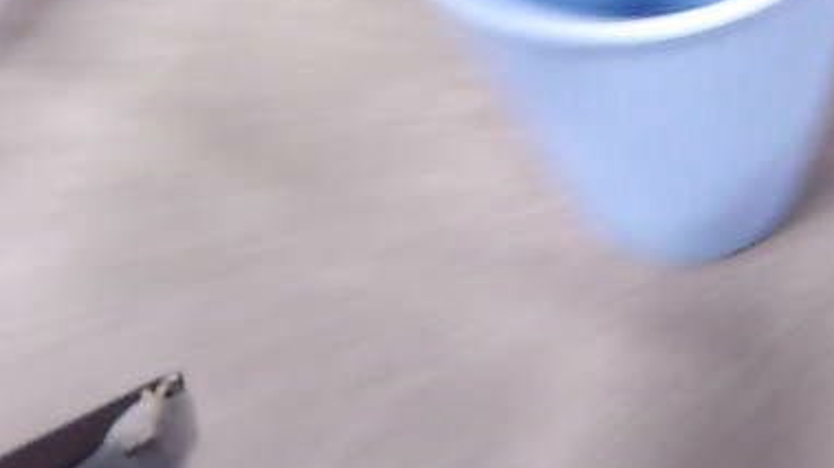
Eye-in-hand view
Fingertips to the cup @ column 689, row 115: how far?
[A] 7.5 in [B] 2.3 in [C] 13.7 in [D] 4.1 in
[B] 2.3 in
